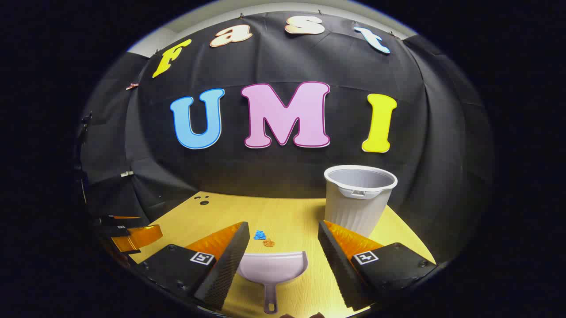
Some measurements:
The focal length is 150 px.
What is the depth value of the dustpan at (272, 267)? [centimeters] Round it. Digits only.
28
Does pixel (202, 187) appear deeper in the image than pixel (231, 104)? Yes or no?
yes
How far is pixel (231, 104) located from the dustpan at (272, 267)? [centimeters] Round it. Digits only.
68
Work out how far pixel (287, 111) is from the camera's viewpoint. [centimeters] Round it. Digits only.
52
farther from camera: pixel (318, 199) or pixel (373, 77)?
pixel (318, 199)
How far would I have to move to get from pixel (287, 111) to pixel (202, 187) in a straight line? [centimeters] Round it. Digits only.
65
